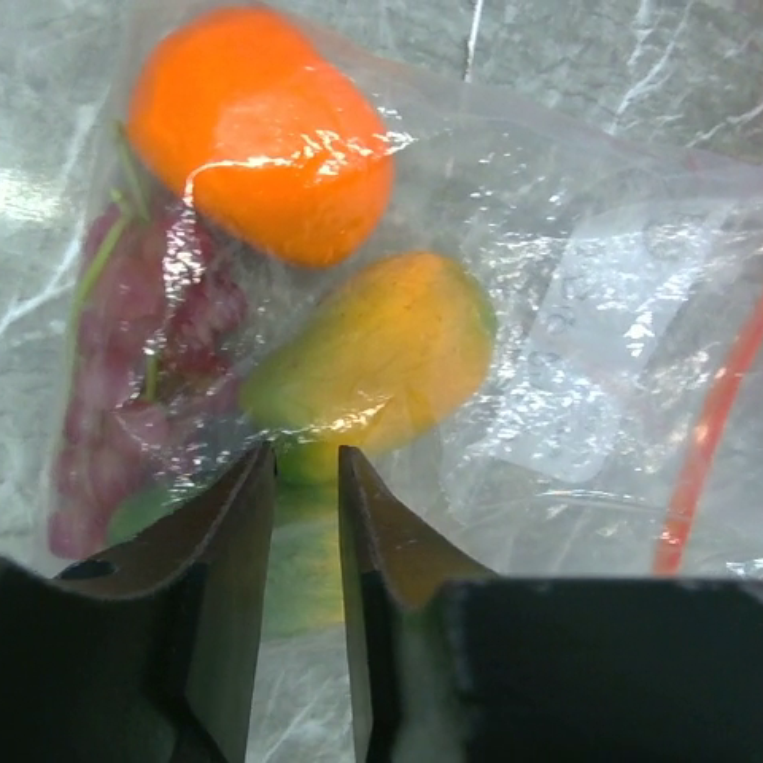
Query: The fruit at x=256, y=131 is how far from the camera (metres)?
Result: 0.166 meters
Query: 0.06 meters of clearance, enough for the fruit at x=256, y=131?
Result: no
